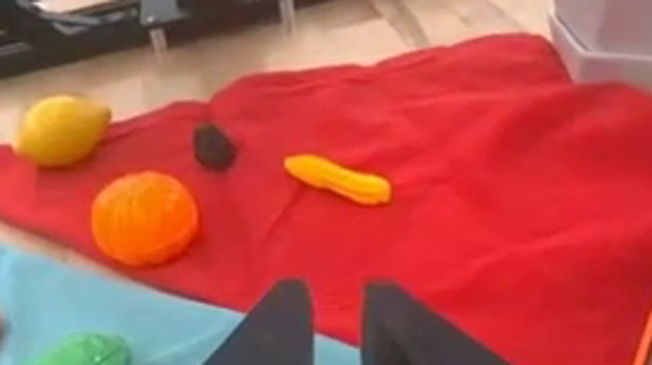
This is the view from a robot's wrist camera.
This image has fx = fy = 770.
The distance between the lens and pixel 408,188 is 39.9 cm.
From the viewpoint of this photo, pixel 126,39 is 62.6 cm away.
Pixel 3,65 is at a depth of 61.5 cm.
The distance between the lens and pixel 119,333 is 33.8 cm.
